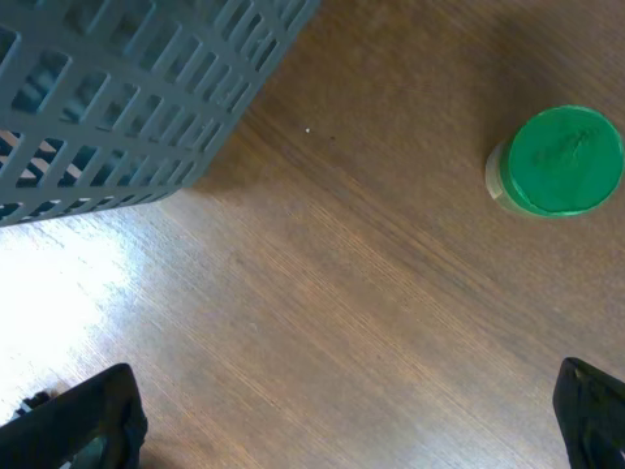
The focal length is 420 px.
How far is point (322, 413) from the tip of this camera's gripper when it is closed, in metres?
0.301

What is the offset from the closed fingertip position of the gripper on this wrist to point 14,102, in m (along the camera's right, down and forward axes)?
(-0.122, -0.085, 0.078)

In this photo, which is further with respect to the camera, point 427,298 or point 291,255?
point 291,255

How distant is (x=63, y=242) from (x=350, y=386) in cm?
30.4

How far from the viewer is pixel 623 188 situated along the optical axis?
30.5 centimetres

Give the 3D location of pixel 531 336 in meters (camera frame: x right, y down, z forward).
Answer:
(0.177, 0.083, 0.325)

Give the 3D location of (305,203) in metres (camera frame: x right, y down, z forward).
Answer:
(-0.005, -0.026, 0.366)

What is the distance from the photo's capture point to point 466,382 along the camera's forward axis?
33.9 centimetres

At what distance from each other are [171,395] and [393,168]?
0.952 ft

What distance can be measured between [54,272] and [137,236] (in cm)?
9.7

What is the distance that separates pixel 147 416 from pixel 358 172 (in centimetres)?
30.1

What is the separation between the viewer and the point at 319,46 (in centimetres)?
35.8

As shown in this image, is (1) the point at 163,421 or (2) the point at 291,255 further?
(1) the point at 163,421

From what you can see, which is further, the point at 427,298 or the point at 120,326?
the point at 120,326

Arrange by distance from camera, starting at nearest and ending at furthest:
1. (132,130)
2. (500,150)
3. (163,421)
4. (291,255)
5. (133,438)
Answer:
(133,438)
(132,130)
(500,150)
(291,255)
(163,421)

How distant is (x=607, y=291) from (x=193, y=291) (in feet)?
1.145

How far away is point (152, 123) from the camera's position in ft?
0.795

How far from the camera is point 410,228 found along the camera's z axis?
0.345 m

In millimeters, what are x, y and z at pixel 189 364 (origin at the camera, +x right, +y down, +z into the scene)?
(-112, 119, 398)

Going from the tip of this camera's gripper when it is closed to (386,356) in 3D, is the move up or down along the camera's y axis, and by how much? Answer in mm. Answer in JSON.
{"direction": "down", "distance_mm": 69}

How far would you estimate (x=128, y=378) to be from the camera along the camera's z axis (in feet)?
0.315

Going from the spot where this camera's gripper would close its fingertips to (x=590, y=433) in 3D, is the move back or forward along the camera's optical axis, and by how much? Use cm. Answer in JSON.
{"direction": "back", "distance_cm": 1.8}

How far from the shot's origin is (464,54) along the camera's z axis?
0.330 meters

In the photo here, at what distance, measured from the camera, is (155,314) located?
1.327ft

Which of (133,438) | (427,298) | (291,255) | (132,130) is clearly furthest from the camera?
(291,255)

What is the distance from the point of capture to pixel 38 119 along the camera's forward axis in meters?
0.175

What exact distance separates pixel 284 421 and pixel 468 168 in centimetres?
27.0
